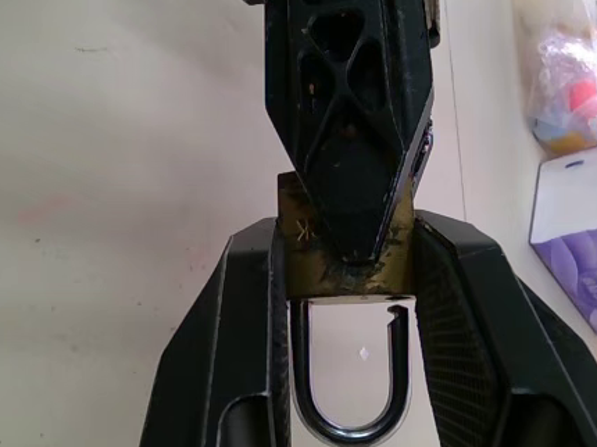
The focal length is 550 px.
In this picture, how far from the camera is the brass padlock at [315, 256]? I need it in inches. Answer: around 3.6 in
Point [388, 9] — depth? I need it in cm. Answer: around 9.3 cm
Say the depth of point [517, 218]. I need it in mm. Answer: around 390 mm
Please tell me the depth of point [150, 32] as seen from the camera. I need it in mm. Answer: around 197 mm
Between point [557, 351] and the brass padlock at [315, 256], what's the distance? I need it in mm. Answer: around 39 mm
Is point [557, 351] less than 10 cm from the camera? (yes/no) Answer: yes
